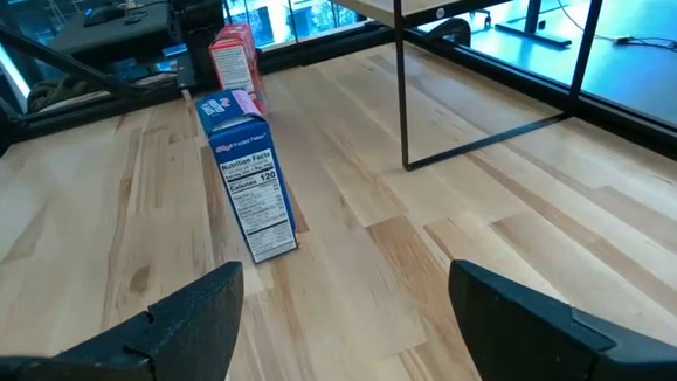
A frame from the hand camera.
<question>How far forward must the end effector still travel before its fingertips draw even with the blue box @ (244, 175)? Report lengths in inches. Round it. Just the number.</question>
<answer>6</answer>
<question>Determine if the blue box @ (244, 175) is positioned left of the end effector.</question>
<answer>yes</answer>
